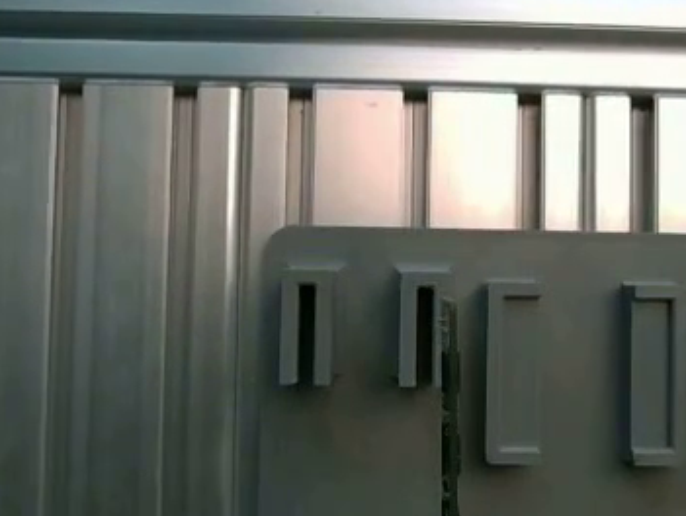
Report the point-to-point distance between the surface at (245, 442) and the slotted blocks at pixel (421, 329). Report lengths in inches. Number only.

2.9

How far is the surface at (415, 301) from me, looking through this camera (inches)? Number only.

9.5

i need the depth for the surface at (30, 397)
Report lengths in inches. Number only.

10.5

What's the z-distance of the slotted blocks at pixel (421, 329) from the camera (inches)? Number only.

9.5

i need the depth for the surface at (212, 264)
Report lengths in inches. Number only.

10.5

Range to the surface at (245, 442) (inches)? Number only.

10.4

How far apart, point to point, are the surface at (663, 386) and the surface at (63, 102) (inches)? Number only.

8.8

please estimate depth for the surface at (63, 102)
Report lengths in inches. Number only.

10.8

